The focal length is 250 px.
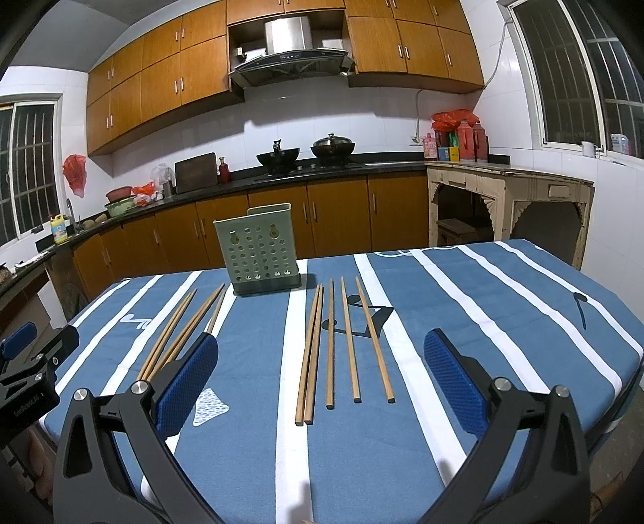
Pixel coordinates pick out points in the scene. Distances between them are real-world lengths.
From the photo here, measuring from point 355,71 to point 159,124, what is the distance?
1.685m

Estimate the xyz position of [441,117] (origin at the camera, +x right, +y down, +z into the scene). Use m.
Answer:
(1.035, -1.243, 1.700)

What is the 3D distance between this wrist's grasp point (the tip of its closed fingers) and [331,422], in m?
0.131

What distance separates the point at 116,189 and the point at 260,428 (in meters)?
2.478

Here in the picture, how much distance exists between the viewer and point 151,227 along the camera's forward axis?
1.531 meters

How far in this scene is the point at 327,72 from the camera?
5.216 ft

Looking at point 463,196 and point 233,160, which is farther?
point 233,160

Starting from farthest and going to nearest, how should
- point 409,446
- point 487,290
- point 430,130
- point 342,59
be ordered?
point 430,130 > point 342,59 > point 487,290 > point 409,446

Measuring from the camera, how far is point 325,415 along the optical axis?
20.5 cm

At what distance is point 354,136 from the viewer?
1869 millimetres

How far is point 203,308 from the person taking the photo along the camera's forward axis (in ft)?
1.320

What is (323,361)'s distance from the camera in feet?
0.902

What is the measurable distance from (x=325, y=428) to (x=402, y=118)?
7.331 ft

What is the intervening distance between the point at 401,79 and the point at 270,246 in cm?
191.1

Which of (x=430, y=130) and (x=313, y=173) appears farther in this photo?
(x=430, y=130)

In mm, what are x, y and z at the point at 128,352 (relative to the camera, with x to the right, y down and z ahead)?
(-309, 145, 289)

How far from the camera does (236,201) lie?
4.921ft

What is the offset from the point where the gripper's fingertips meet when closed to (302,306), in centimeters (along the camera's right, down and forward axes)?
(-3.1, 3.5, 26.0)

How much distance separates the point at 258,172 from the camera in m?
1.961

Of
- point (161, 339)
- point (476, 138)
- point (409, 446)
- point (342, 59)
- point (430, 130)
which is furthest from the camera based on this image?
point (430, 130)

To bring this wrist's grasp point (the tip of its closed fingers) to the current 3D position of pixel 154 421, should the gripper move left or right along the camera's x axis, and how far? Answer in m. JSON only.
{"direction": "left", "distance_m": 0.052}

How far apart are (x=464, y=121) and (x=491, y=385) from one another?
217.1cm

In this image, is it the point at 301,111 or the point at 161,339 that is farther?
the point at 301,111

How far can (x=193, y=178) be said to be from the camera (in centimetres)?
189.3

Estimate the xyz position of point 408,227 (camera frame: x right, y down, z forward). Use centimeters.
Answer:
(58.9, -23.1, 159.8)

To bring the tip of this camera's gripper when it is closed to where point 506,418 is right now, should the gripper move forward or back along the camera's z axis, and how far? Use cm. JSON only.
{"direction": "back", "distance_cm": 8.4}

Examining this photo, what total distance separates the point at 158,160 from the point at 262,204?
136.9cm
